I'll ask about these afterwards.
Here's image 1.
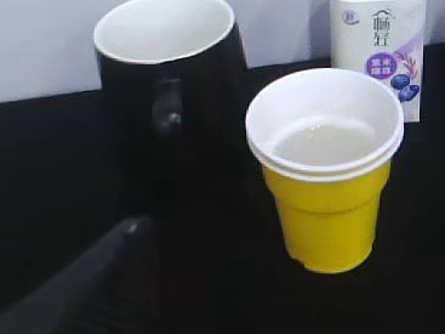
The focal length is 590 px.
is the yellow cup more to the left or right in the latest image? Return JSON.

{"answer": "right"}

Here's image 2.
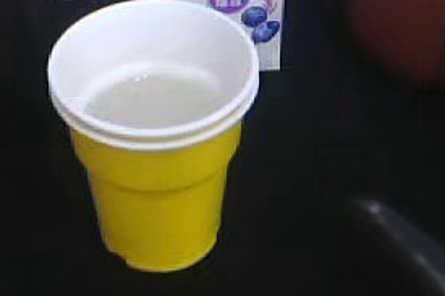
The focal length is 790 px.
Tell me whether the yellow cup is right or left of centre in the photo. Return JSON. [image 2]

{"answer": "left"}

